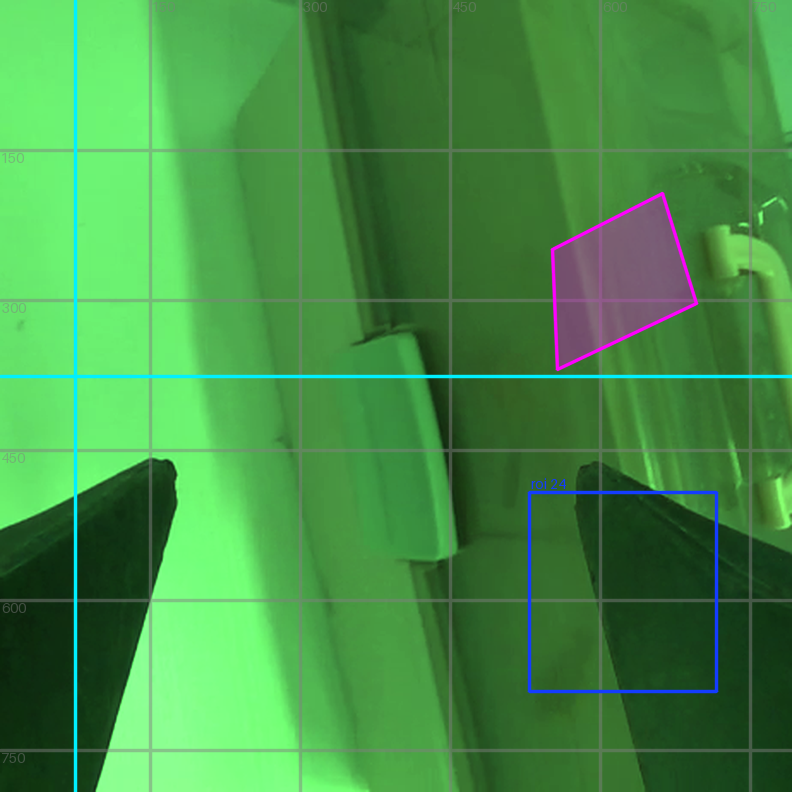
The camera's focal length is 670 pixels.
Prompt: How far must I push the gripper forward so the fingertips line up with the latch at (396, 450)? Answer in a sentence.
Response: Only counting the approach direction, the latch at (396, 450) is forward of the fingertip plane by 3.0 inches.

